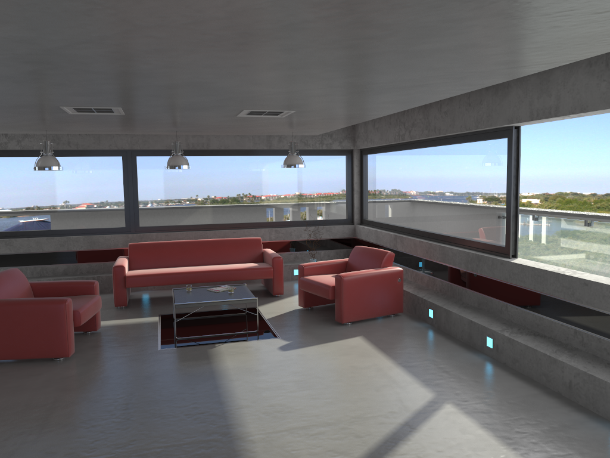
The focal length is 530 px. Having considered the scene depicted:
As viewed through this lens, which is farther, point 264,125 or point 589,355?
point 264,125

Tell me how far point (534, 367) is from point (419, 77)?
115 inches

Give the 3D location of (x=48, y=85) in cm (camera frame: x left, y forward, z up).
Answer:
(193, 398, 108)

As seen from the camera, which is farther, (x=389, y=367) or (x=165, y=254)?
(x=165, y=254)

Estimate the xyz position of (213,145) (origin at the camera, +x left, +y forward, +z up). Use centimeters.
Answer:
(167, 964, 153)

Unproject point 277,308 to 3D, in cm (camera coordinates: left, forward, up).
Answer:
(40, 785, -117)

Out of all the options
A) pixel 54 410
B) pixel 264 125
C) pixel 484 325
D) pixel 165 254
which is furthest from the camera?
pixel 165 254

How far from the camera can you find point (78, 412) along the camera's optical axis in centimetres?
440

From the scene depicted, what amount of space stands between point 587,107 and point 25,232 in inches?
337

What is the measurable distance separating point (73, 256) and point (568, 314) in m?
7.75

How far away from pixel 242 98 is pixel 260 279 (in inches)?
215

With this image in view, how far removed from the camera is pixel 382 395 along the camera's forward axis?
467 cm

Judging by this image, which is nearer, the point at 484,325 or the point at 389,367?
the point at 389,367

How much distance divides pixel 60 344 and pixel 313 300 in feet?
11.3

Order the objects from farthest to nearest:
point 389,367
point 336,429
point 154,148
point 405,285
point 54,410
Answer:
1. point 154,148
2. point 405,285
3. point 389,367
4. point 54,410
5. point 336,429

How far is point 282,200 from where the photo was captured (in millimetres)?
10225

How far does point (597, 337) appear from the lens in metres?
4.70

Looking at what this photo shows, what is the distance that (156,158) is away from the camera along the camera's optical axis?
31.3 feet

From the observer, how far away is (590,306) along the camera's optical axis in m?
4.76

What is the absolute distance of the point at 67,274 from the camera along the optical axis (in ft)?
30.2

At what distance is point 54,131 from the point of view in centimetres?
766

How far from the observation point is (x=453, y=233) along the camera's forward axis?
288 inches

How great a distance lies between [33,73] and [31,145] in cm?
602
